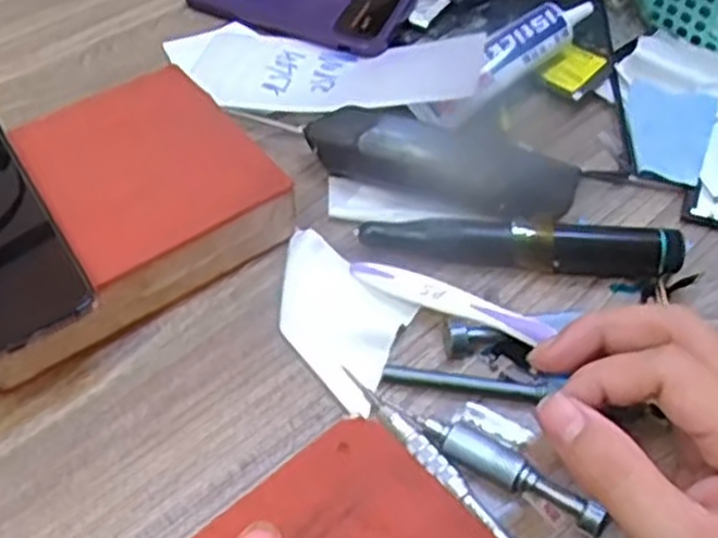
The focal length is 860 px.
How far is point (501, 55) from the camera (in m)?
0.508
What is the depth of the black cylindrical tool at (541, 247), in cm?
43.8
